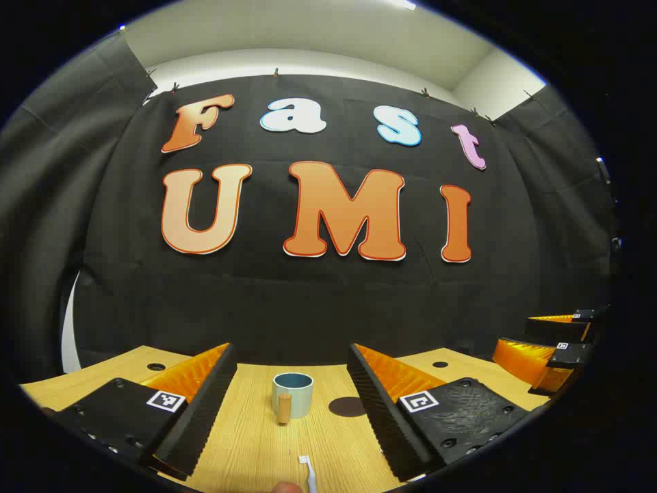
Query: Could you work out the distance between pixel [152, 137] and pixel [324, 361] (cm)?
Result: 113.1 cm or so.
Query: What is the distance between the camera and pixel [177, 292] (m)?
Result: Pixel [177, 292] sits about 0.537 m away.
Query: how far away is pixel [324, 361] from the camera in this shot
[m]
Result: The depth is 0.606 m.
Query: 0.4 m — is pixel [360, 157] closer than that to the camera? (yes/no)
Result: no
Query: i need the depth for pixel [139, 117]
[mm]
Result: That's 531 mm.
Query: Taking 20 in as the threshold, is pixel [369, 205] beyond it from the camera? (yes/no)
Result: yes
